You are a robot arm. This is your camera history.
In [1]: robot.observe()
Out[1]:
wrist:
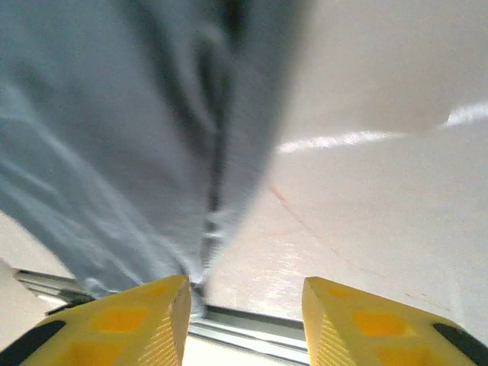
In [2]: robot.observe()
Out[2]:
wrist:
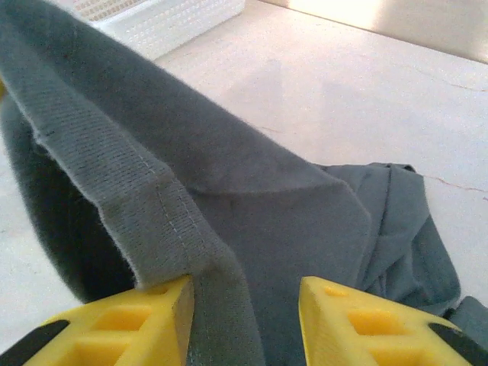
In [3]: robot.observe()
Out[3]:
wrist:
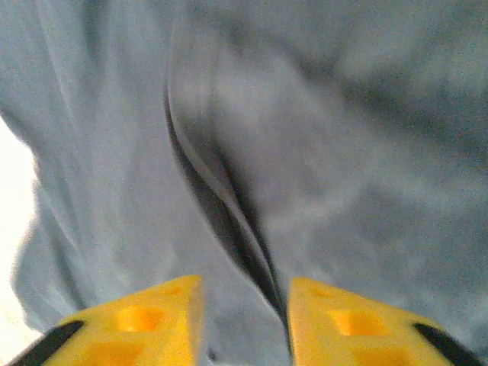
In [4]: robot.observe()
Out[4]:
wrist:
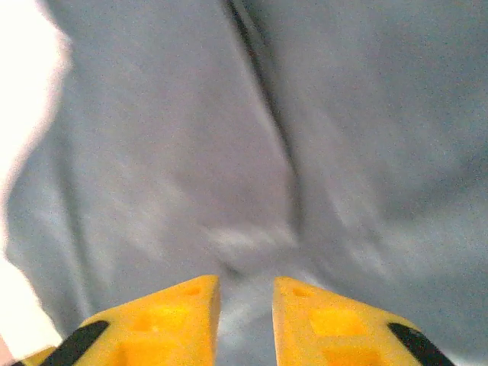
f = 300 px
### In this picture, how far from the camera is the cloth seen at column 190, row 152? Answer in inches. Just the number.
9.1

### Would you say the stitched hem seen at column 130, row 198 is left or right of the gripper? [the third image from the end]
left

